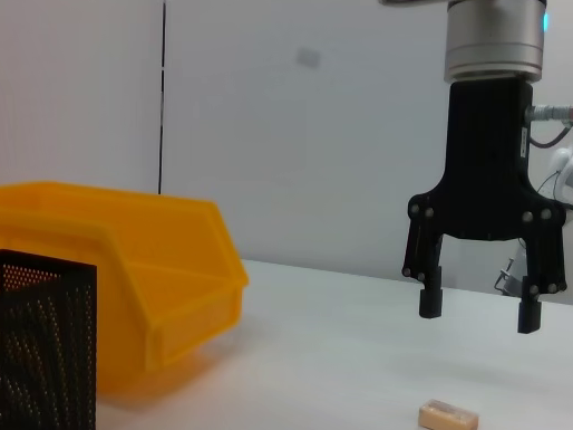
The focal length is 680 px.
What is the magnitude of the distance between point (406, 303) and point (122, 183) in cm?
36.8

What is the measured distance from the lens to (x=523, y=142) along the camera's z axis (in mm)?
383

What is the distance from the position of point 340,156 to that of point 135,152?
25.6 centimetres

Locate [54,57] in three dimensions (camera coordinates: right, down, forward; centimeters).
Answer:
(-23.6, -16.0, 68.7)

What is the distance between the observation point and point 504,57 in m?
0.368

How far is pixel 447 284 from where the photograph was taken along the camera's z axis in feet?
2.739

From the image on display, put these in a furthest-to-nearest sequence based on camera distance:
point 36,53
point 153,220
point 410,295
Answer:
1. point 410,295
2. point 36,53
3. point 153,220

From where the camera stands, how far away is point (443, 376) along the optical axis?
531 millimetres

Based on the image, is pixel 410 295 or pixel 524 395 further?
pixel 410 295

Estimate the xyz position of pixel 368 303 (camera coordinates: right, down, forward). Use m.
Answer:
(0.087, 0.093, 0.722)

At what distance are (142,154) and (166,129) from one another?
0.054 m

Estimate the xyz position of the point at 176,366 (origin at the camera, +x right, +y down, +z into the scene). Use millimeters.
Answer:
(-84, 116, 514)

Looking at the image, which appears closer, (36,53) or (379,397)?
(379,397)

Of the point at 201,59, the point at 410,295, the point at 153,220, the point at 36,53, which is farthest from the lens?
the point at 201,59

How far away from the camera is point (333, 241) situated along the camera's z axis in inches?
33.87

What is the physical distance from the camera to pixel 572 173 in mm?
1849

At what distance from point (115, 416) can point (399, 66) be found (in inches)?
21.33

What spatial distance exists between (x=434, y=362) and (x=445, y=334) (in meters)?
0.080

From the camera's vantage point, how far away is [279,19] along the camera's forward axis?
83.3cm

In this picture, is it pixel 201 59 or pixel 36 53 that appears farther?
pixel 201 59

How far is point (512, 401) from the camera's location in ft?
1.624

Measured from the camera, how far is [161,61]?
2.875 feet

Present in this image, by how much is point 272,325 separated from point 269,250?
264 mm
